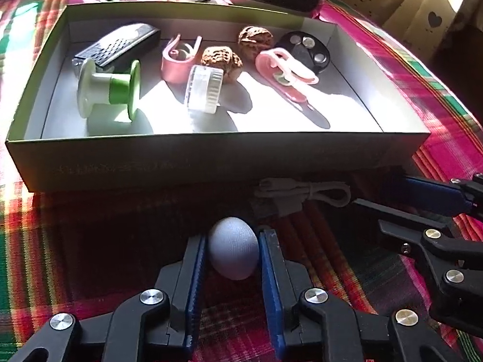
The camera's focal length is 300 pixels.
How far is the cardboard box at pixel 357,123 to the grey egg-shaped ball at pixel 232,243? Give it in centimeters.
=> About 15.1cm
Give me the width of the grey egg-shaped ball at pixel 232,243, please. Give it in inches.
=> About 0.7in
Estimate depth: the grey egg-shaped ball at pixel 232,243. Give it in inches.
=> About 4.3in
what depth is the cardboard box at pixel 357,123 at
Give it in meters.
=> About 0.210m
